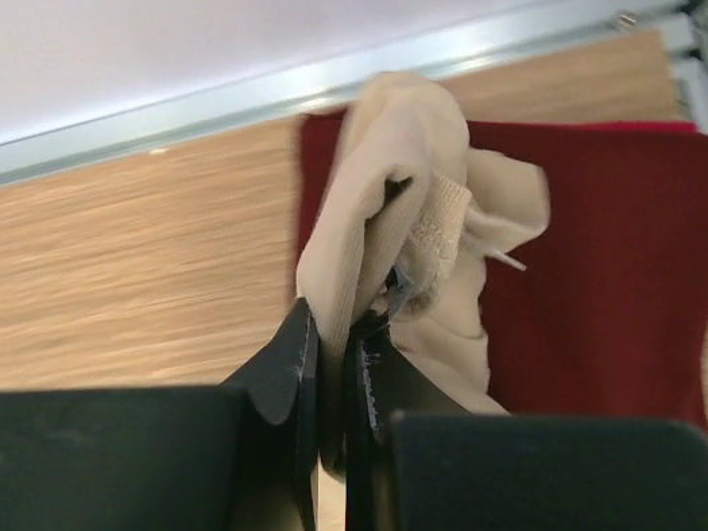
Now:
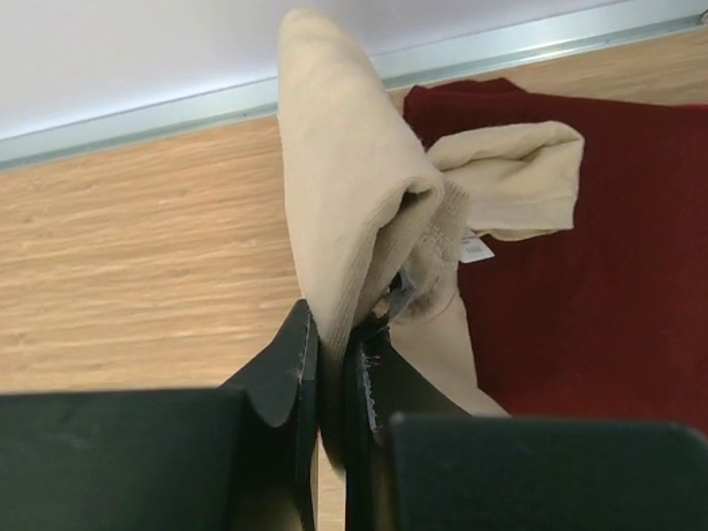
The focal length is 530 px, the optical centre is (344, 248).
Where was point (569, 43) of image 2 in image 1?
[481, 54]
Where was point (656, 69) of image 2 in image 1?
[572, 81]
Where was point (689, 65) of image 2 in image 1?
[607, 76]
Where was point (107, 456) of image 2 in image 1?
on the gripper
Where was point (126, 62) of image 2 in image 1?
out of view
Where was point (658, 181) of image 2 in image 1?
[582, 212]
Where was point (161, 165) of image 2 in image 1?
[28, 209]
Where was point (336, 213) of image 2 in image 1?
hidden
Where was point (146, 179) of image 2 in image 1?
[11, 227]
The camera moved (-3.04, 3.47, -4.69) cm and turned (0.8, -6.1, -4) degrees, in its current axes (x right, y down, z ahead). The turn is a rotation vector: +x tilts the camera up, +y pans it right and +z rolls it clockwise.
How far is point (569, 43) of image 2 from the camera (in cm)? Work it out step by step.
Same point in image 1: (481, 54)
Lens distortion: small
With the camera's turn undone = (481, 54) rotated by (-0.8, 6.1, 4) degrees = (556, 68)
Disparity in y = 68 - 43 = 25 px
Pixels from centre = 68 - 248 = -180 px
Depth = (focal length * move down - pixels from centre * move ahead) / disparity = (530 * 3.47 - (-180) * (-4.69)) / 25 = (1839.1 - 844.2) / 25 = 994.9 / 25 = 39.8 cm
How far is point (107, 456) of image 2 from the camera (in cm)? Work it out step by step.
Same point in image 1: it moves with the camera, so can't triangulate
Estimated depth ~ 3.2 cm
